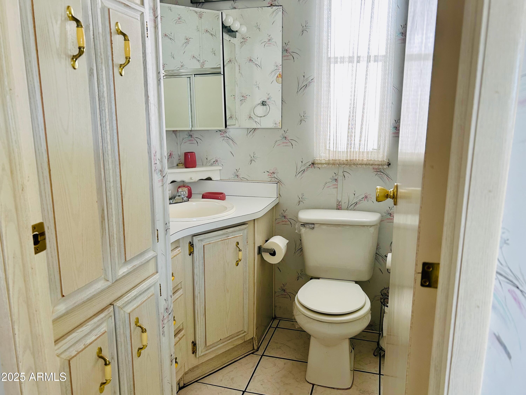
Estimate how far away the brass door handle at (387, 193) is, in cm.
118.3
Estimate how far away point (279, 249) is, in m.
2.07
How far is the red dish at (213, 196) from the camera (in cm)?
238.0
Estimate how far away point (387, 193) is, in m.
1.15
